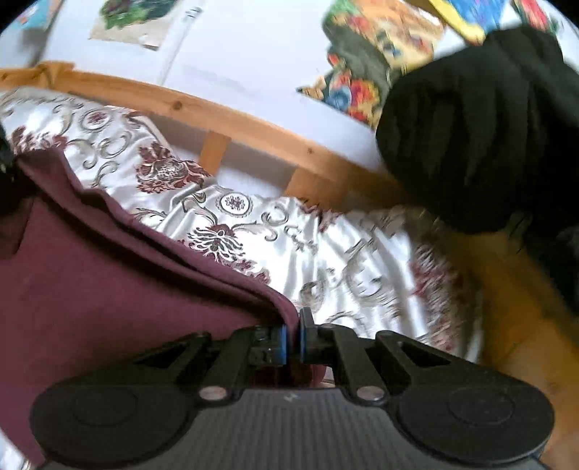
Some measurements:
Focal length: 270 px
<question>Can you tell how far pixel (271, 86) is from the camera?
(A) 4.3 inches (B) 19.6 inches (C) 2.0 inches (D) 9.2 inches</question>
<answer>B</answer>
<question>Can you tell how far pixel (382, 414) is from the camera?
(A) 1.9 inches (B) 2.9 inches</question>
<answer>A</answer>
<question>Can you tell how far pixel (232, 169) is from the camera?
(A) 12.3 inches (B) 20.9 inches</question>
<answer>B</answer>
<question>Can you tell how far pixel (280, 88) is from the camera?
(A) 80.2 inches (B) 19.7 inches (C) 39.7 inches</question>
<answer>B</answer>
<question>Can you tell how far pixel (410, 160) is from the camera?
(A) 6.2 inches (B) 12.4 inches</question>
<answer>B</answer>
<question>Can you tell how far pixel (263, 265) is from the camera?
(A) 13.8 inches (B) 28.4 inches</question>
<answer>A</answer>
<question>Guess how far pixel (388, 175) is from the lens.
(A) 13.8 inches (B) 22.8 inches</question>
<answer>B</answer>
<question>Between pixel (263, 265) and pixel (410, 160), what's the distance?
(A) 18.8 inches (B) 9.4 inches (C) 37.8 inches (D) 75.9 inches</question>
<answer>B</answer>
